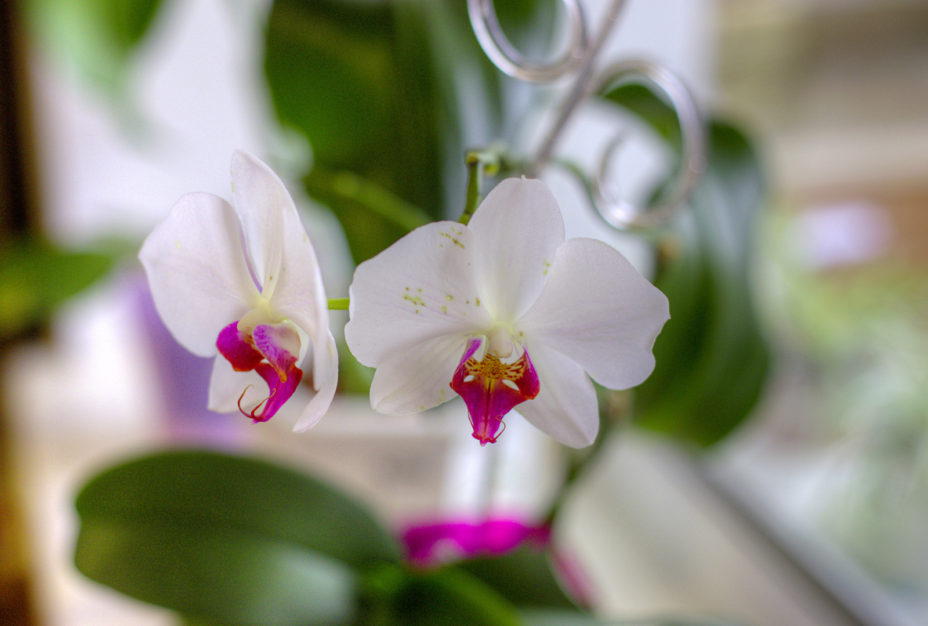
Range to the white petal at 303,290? 224 mm
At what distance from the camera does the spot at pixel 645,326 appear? 214 mm
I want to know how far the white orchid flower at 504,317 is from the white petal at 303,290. 52 mm
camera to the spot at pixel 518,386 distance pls 229 mm
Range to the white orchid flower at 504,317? 234 mm
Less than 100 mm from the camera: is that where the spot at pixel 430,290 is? no
